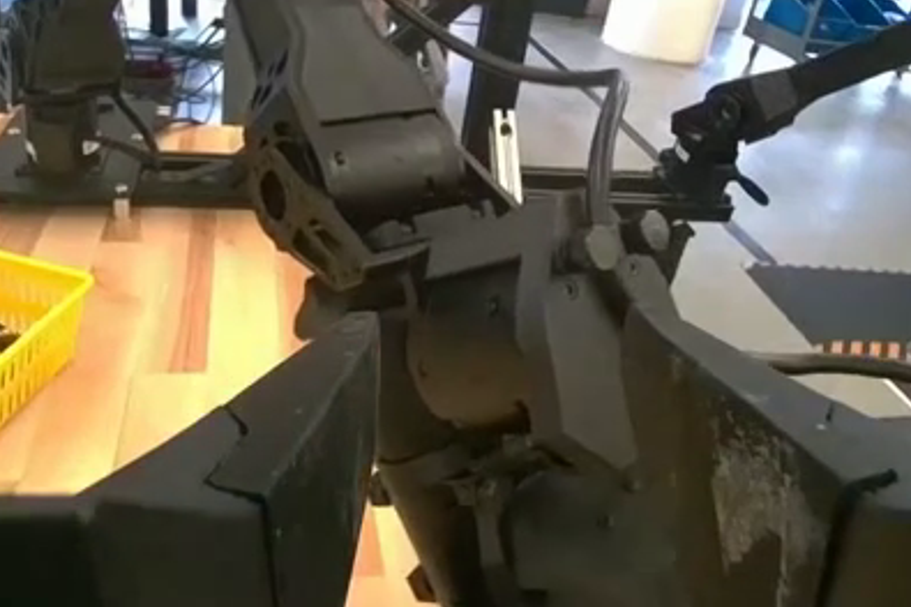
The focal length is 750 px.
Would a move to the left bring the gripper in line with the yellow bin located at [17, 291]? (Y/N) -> Y
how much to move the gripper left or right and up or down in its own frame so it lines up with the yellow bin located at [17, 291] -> 10.8 in left; 6.0 in down.
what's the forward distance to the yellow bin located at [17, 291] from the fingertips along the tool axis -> 12.6 in forward.
